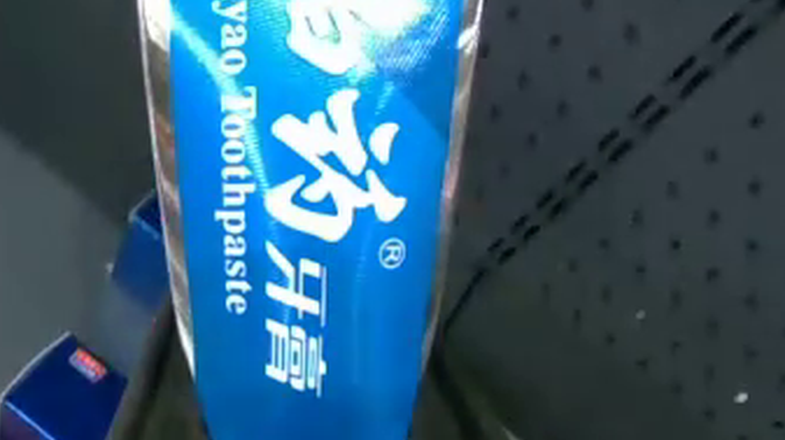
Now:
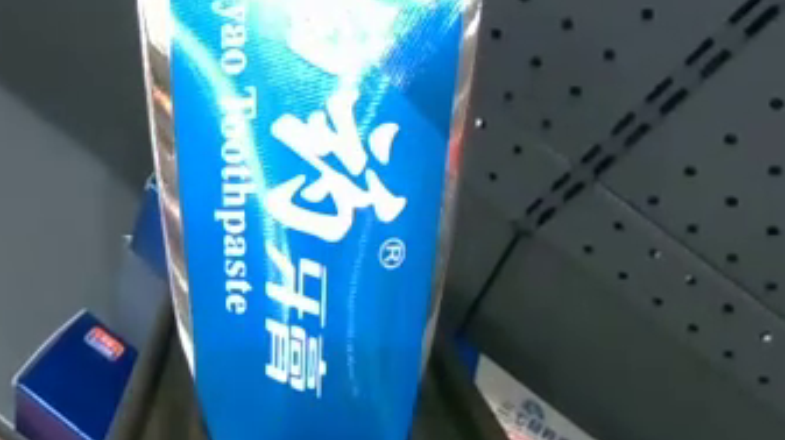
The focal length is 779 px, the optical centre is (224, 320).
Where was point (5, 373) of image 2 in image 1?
out of view
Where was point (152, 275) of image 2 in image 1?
[134, 304]
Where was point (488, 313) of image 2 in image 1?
[449, 348]
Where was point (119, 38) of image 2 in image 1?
[105, 78]
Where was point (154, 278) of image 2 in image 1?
[137, 305]
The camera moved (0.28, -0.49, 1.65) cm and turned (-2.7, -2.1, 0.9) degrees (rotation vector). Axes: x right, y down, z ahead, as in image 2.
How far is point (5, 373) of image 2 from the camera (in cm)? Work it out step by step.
Match in image 1: out of view, so can't triangulate
Depth by eye ≈ 32.5 cm
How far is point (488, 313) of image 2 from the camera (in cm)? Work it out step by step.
Match in image 1: (449, 348)
Lens distortion: small
Without the rotation = (449, 348) rotated by (2.7, 2.1, -0.9) degrees = (480, 308)
Disparity in x = 480 - 488 = -8 px, too small to triangulate
Depth by eye ≈ 42.2 cm
